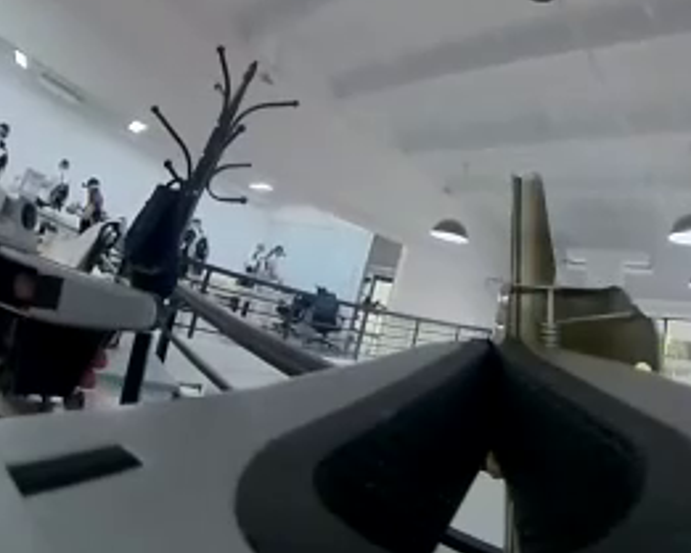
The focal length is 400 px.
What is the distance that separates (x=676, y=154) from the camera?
11.344 ft

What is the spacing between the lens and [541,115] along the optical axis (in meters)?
4.030

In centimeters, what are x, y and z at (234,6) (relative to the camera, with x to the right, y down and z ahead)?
(-145.1, -283.6, 400.0)

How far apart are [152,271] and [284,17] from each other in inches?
156.19

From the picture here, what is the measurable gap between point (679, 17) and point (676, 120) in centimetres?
145.0

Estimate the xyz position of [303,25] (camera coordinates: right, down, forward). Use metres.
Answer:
(-0.649, -2.724, 4.082)

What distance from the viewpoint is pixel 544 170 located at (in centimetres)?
499.7

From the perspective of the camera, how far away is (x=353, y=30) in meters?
3.899

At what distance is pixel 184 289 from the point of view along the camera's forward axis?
188.0 centimetres

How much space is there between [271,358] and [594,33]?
3388 millimetres

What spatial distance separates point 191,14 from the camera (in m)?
4.360

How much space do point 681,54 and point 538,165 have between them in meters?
2.708

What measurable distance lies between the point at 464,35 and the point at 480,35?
0.173m

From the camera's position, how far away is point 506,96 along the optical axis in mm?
3955

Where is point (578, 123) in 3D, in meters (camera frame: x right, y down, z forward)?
(2.656, -1.716, 3.869)

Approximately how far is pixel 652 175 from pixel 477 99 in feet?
8.672

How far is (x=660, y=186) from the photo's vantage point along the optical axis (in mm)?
4206

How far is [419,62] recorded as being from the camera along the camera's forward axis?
4.034 meters
